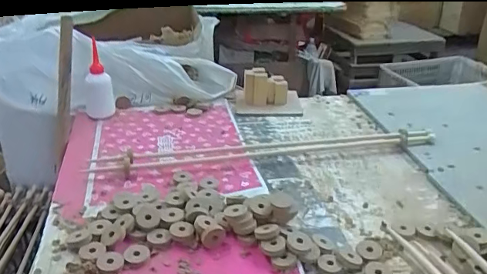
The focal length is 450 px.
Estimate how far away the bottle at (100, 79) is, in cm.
104.2
